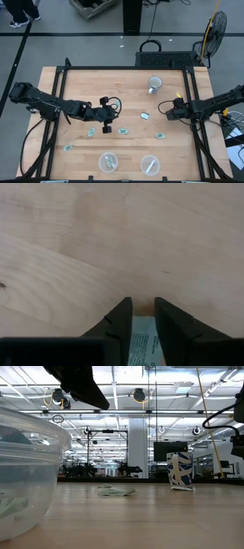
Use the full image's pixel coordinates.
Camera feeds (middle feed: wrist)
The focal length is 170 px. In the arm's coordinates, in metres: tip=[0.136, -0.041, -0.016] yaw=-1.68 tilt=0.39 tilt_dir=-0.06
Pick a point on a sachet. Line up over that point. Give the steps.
Sachet: at (142, 343)
Going straight down, the gripper lands at: (142, 304)
Gap right in the image ≈ 0.000 m
Gap up in the image ≈ -0.024 m
Image right, in the arm's axes = (cos(yaw), sin(yaw)) = (cos(-1.68), sin(-1.68)) = (-0.109, -0.994)
Image up, in the arm's axes = (-sin(yaw), cos(yaw)) = (0.994, -0.109)
Move = gap right * image right + gap up * image up = 0.000 * (-0.109, -0.994) + (-0.024) * (0.994, -0.109) = (-0.024, 0.003) m
Goal = tip + move = (0.136, -0.041) + (-0.024, 0.003) = (0.112, -0.038) m
Distance to move = sqrt((-0.024)^2 + 0.003^2) = 0.024 m
Lined up to begin with (within 0.02 m)? 0.024 >= 0.02, so no
